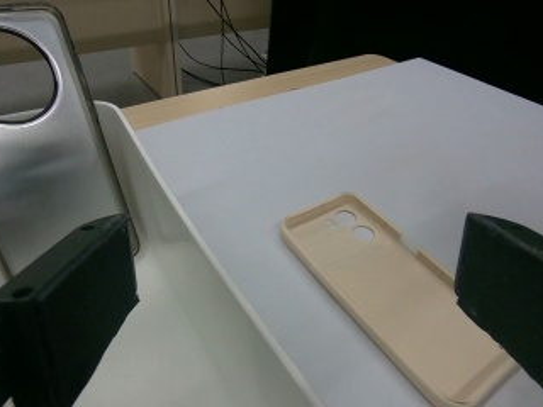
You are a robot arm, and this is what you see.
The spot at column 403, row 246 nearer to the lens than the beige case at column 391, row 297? no
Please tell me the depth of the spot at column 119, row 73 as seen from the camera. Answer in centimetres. about 213 centimetres
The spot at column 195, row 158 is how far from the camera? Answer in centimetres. about 36 centimetres
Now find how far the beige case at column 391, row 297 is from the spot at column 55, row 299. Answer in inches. about 9 inches
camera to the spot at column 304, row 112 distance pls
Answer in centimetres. about 46 centimetres
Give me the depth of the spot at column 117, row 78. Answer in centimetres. about 207 centimetres
